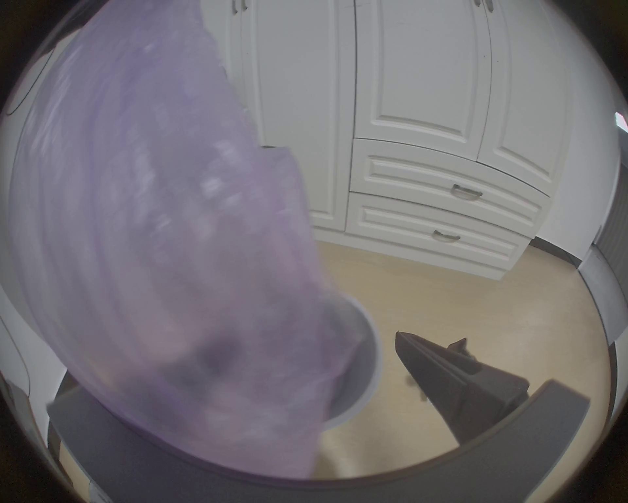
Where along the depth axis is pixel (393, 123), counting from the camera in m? That's 0.397 m.
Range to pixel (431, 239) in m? I'd say 0.577 m.
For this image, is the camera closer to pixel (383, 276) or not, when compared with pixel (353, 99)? No
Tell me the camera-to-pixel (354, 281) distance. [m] Somewhere near 0.614 m.
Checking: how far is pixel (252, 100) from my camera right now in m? I'd say 0.463 m.
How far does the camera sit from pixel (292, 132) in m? Looks like 0.514 m.
